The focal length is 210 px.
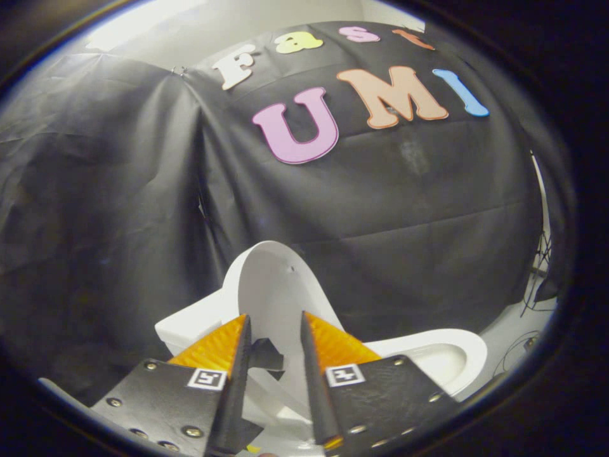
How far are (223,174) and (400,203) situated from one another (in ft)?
2.275

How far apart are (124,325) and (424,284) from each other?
3.342ft

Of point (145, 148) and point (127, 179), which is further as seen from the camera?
point (145, 148)

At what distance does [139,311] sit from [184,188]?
490 mm

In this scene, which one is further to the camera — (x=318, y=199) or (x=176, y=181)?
(x=318, y=199)

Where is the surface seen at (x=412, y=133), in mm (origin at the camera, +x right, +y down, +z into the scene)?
(403, -392, 608)

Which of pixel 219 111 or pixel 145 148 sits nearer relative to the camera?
pixel 145 148

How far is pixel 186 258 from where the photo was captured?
22.72 inches

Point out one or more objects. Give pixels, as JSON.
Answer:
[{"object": "white toilet lid", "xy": [270, 285]}, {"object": "white toilet bowl", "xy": [451, 358]}]

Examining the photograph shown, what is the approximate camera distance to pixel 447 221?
2.032 feet

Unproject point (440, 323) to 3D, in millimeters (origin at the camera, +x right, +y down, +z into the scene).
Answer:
(597, 439, 650)

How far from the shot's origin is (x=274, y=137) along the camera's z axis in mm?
771

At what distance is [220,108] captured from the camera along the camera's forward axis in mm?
798

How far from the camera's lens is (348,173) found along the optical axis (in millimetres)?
712

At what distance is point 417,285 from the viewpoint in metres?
0.681

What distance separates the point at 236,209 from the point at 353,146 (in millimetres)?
526

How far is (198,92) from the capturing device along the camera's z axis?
0.779 meters

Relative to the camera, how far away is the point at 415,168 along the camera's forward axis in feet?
2.080
